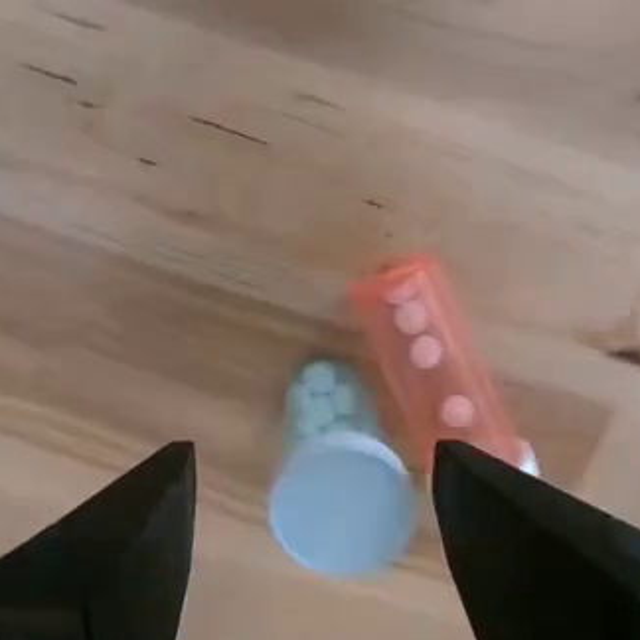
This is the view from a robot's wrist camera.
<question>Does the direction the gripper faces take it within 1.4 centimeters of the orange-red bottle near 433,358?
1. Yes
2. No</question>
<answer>2</answer>
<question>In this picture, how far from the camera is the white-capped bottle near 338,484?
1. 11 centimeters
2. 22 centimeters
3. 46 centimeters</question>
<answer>1</answer>
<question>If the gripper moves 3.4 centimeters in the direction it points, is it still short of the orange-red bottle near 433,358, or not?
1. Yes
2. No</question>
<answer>1</answer>
